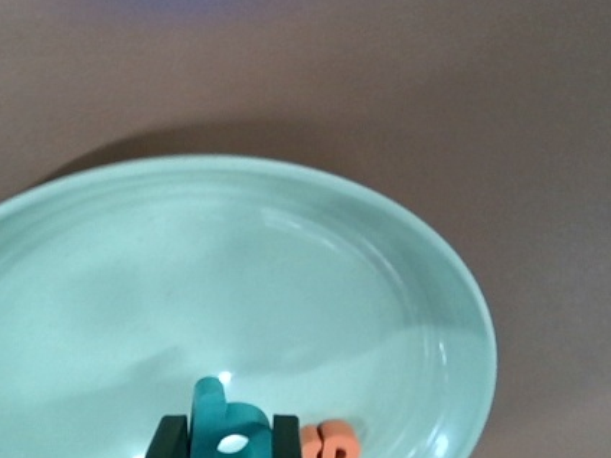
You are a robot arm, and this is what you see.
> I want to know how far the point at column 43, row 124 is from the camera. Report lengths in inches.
About 5.6 in.
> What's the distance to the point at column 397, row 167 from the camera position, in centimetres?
Approximately 17.0 cm.
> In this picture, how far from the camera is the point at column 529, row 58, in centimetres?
The depth is 16.3 cm.
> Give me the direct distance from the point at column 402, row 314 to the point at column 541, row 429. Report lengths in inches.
My estimate is 4.3 in.
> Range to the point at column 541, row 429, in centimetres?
Estimated at 24.8 cm.
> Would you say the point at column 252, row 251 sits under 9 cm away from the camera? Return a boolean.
False
